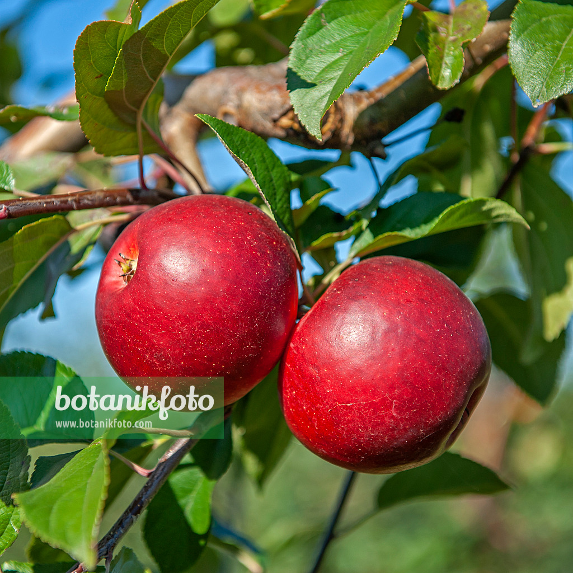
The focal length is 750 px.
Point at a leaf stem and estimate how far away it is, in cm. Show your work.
Position in the image: (173, 158)
Opposite edges: (141, 119), (203, 192)
Span in pixels = √((203 - 141)² + (192 - 119)²) = 96 px
Physical span ≈ 4.0 cm
Distance = focal length · physical span / span in pixels = 750 · 4.0 / 96 = 31.2 cm
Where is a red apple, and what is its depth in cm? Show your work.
Position in the image: (385, 366)
Opposite edges: (318, 454), (449, 279)
Span in pixels = √((449 - 318)² + (454 - 279)²) = 219 px
Physical span ≈ 7.4 cm
Distance = focal length · physical span / span in pixels = 750 · 7.4 / 219 = 25.3 cm
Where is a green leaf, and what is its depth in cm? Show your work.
Position in the image: (429, 220)
Opposite edges: (355, 240), (508, 205)
Span in pixels = √((508 - 355)² + (240 - 205)²) = 157 px
Physical span ≈ 5.9 cm
Distance = focal length · physical span / span in pixels = 750 · 5.9 / 157 = 28.2 cm
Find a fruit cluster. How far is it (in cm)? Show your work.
Position in the image: (333, 355)
Opposite edges: (107, 261), (477, 401)
Span in pixels = √((477 - 107)² + (401 - 261)²) = 396 px
Physical span ≈ 13.2 cm
Distance = focal length · physical span / span in pixels = 750 · 13.2 / 396 = 25.0 cm
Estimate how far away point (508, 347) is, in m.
0.383
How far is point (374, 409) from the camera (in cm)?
24.6
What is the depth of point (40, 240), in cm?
29.4
